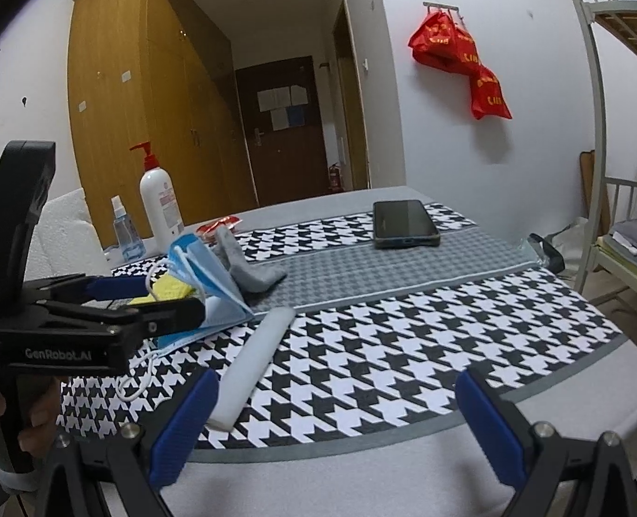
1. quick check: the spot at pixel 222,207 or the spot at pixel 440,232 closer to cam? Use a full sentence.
Measured from the camera, the closer of the spot at pixel 222,207 and the spot at pixel 440,232 is the spot at pixel 440,232.
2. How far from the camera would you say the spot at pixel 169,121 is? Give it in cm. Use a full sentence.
From where the picture was taken, the spot at pixel 169,121 is about 148 centimeters away.
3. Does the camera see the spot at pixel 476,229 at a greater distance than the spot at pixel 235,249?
Yes
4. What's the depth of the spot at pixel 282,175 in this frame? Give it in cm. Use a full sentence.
The distance between the lens and the spot at pixel 282,175 is 382 centimeters.
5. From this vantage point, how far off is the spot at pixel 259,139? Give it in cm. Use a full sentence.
The camera depth at the spot at pixel 259,139 is 360 centimeters.
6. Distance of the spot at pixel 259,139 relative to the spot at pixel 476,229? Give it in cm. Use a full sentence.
A string stretched from the spot at pixel 476,229 to the spot at pixel 259,139 would measure 378 centimeters.
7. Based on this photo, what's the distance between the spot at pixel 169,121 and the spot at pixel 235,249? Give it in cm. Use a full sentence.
The straight-line distance between the spot at pixel 169,121 and the spot at pixel 235,249 is 175 centimeters.
